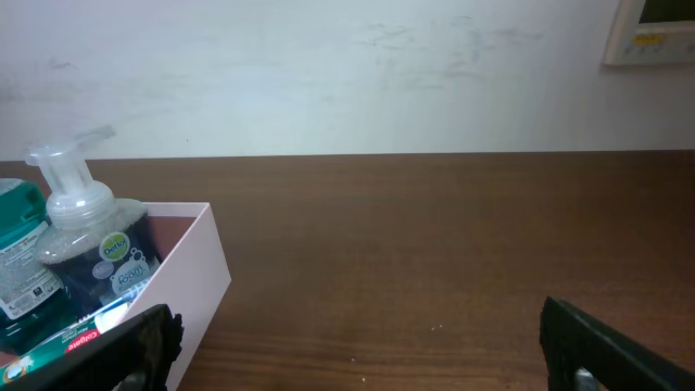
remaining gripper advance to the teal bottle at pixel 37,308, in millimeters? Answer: 147 mm.
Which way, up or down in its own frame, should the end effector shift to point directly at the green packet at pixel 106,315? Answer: Down.
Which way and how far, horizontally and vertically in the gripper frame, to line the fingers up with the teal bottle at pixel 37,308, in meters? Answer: 0.252 m to the left / 0.132 m down.
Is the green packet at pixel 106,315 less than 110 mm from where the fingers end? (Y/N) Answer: N.
